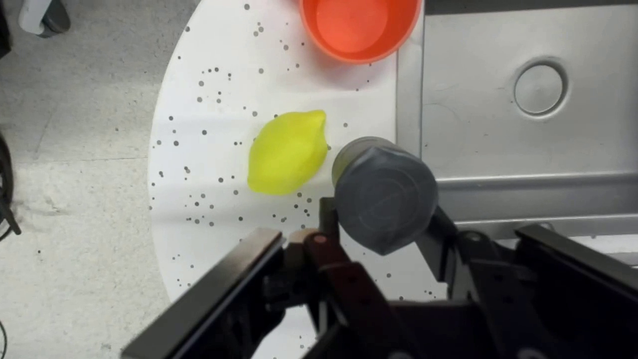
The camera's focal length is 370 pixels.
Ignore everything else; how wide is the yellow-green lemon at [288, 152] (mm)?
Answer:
45
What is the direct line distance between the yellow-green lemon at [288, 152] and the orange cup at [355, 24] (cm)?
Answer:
8.5
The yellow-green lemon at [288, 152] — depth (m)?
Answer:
0.200
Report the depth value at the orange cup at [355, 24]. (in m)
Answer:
0.212
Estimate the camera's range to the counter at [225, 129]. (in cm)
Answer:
23.0
